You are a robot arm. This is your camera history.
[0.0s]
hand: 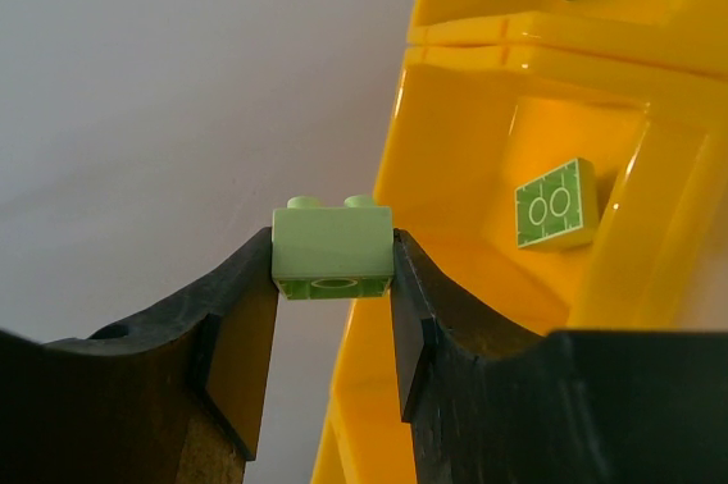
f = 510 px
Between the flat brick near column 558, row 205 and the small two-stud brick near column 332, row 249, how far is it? 5.3 inches
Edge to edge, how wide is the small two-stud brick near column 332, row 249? 1.2 inches
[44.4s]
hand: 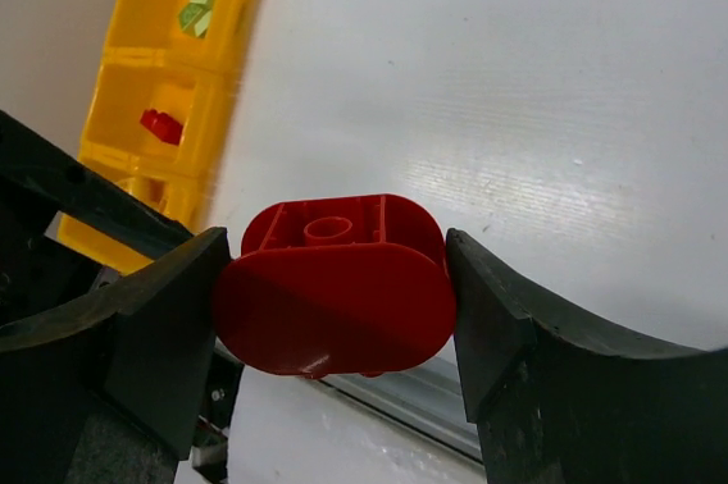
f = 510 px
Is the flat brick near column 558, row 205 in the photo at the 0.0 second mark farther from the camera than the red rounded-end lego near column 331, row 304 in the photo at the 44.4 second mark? Yes
